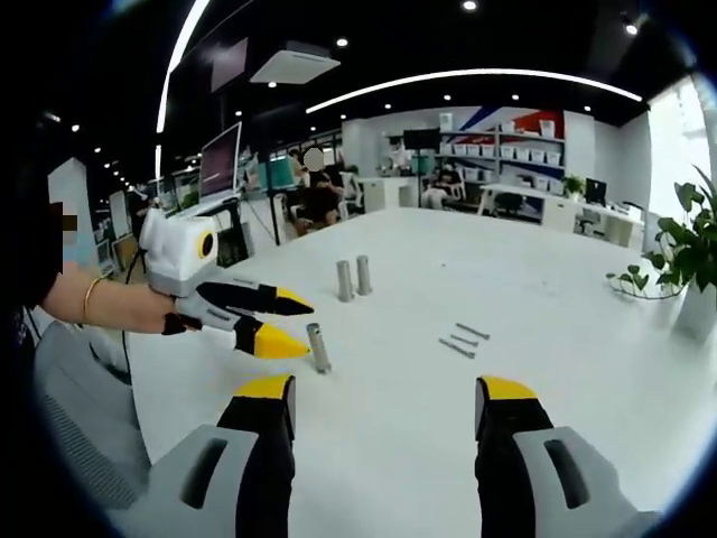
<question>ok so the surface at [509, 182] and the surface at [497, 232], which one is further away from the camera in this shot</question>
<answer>The surface at [509, 182]</answer>
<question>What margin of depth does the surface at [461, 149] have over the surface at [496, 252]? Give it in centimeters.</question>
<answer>416.1 centimetres</answer>
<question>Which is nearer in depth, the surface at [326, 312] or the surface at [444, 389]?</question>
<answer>The surface at [444, 389]</answer>
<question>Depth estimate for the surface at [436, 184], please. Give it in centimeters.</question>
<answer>440.9 centimetres</answer>
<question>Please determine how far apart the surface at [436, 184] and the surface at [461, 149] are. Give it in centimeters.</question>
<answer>136.6 centimetres</answer>
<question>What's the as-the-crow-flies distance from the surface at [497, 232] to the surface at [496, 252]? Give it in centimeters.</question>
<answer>20.8 centimetres</answer>
